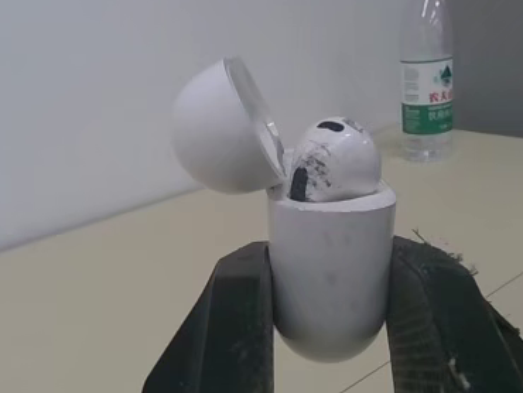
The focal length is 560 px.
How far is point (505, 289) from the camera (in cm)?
40.8
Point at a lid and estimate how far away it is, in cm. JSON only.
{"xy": [228, 144], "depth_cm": 8.0}
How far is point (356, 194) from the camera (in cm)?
8.5
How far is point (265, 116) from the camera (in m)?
0.086
